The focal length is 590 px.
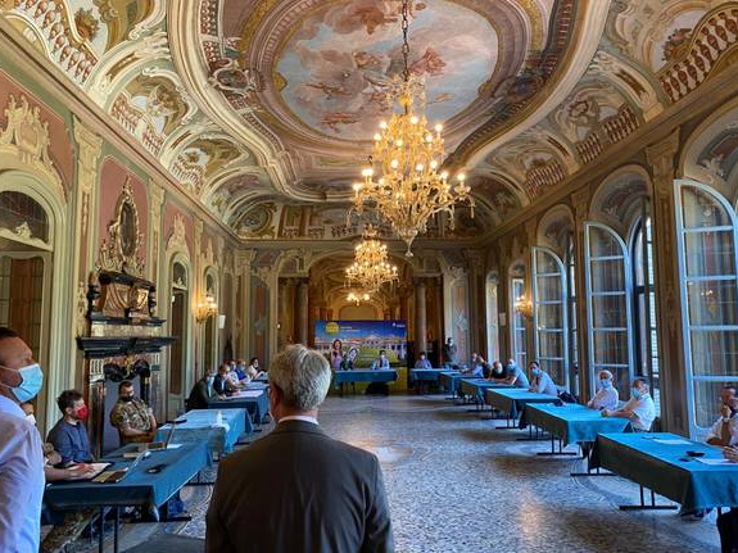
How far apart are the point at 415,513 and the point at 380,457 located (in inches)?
109

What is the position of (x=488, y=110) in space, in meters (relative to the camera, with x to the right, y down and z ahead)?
(2.16, -2.99, 10.62)

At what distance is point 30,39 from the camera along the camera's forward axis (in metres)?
5.98

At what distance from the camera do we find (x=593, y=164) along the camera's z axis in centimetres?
1030

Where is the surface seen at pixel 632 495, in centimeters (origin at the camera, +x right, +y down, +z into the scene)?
(281, 235, 627)

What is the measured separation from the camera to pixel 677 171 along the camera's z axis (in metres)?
7.89

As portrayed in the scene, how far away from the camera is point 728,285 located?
24.0 feet

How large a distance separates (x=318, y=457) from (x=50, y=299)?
610 cm

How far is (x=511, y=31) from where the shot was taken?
7740mm

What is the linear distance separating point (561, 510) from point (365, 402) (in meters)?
10.1

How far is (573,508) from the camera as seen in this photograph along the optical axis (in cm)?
587

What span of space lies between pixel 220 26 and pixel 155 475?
18.2ft

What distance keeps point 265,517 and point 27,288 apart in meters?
6.60

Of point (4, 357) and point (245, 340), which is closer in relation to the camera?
point (4, 357)

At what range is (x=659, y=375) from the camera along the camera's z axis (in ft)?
28.7

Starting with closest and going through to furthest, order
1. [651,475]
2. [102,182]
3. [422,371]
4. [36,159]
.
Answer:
[651,475] < [36,159] < [102,182] < [422,371]

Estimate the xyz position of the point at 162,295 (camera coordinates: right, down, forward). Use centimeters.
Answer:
(-368, 34, 1050)

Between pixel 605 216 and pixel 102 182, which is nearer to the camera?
pixel 102 182

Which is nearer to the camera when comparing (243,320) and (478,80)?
(478,80)

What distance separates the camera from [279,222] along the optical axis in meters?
18.2

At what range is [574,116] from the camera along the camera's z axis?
10.0m

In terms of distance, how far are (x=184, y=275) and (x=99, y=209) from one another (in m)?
4.41

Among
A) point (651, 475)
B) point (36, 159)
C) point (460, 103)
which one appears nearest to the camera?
point (651, 475)
